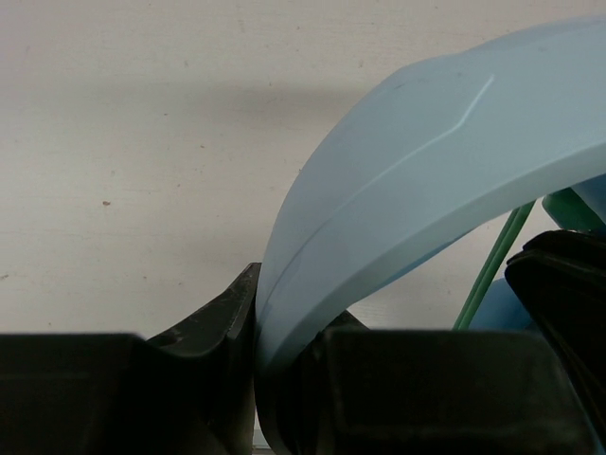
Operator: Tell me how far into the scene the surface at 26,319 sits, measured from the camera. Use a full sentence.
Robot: The range from the camera to the surface at 26,319 is 35 cm.
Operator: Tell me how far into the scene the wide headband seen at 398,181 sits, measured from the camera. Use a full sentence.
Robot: The range from the camera to the wide headband seen at 398,181 is 7 cm.
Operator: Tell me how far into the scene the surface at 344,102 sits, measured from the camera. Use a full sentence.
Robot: The range from the camera to the surface at 344,102 is 35 cm.
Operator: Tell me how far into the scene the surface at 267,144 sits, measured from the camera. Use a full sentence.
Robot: The range from the camera to the surface at 267,144 is 35 cm.
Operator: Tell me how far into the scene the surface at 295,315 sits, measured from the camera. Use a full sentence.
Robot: The range from the camera to the surface at 295,315 is 7 cm.
